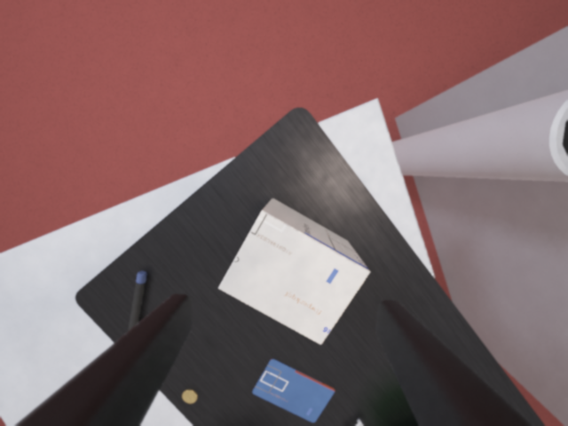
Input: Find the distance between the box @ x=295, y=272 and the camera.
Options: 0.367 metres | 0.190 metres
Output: 0.190 metres
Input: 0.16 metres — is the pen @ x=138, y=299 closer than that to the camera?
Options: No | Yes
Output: No
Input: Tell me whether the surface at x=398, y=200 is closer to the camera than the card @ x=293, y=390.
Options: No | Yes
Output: Yes
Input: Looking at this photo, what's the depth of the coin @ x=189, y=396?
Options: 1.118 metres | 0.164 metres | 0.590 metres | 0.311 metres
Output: 0.311 metres
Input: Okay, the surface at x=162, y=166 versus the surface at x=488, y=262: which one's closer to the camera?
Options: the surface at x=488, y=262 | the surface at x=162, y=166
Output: the surface at x=488, y=262
